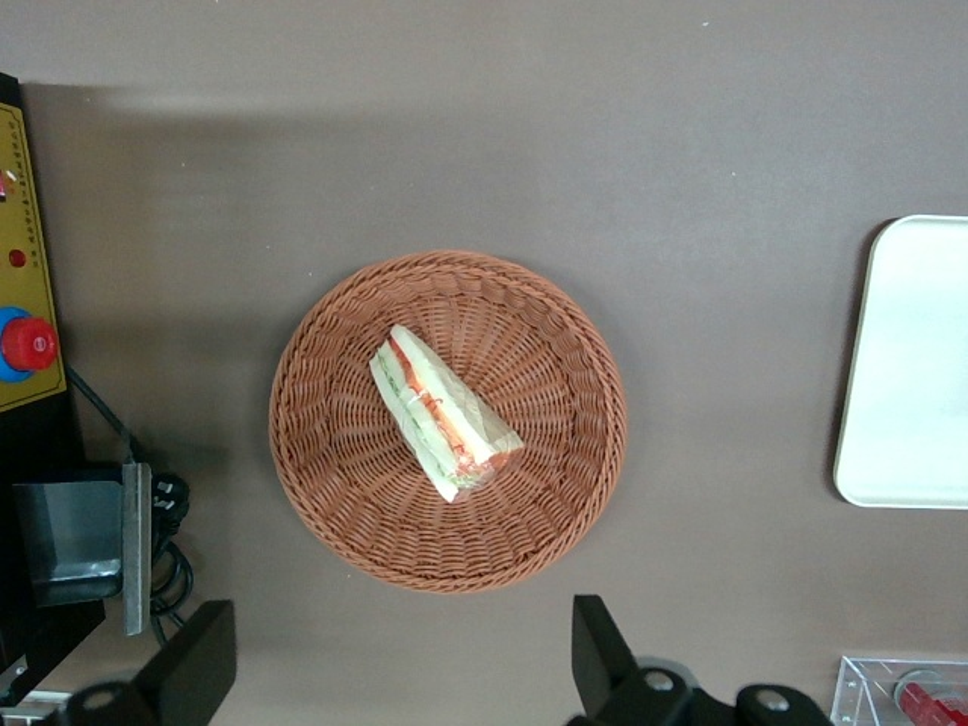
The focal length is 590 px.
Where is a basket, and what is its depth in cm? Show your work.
Location: (341, 499)
Edges: (269, 421), (626, 421)
Apparent size = 626 - 269 = 357 px
Real size ≈ 29.1 cm
Depth = focal length * real size / apparent size = 590 * 29.1 / 357 = 48.1 cm
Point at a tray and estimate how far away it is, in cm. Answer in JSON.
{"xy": [908, 363], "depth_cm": 52.6}
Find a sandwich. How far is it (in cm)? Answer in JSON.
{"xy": [445, 416], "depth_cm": 43.0}
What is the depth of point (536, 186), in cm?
49.5
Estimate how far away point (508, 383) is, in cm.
51.2
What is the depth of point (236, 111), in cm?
48.2
